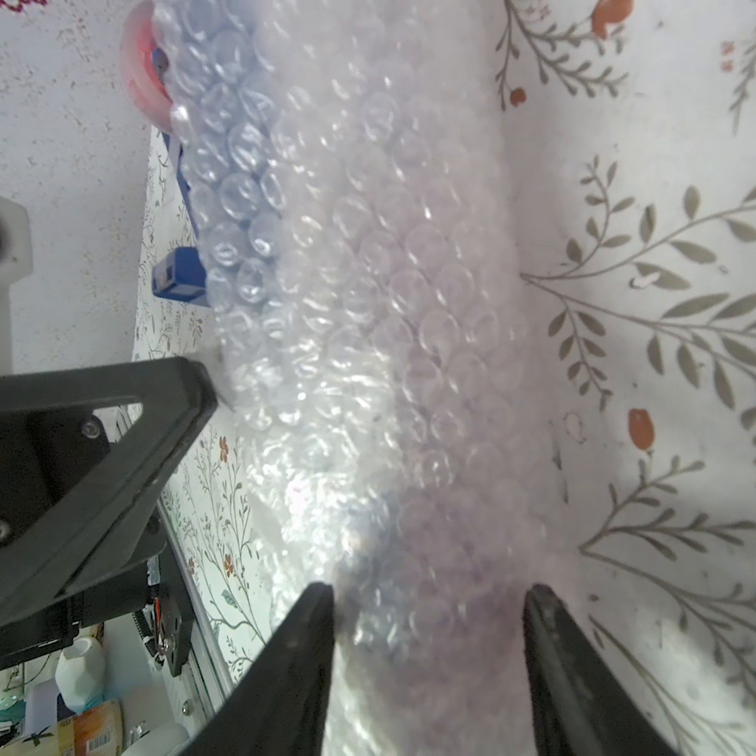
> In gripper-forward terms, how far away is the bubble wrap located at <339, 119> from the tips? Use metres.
Roughly 0.048 metres.
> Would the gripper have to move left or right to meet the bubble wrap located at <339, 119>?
Left.
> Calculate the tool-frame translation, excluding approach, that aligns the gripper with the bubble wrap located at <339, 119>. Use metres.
Left by 0.022 metres and up by 0.093 metres.
